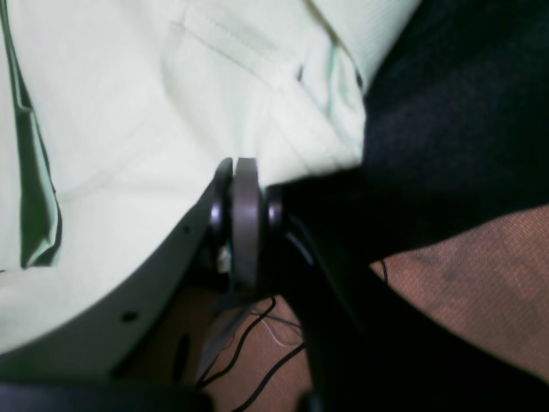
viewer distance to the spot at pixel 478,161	10.5cm
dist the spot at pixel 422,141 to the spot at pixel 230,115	6.9cm
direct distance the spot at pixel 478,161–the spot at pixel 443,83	2.7cm
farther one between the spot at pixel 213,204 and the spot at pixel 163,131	The spot at pixel 163,131
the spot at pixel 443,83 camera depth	10.2cm
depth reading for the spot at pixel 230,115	12.0cm
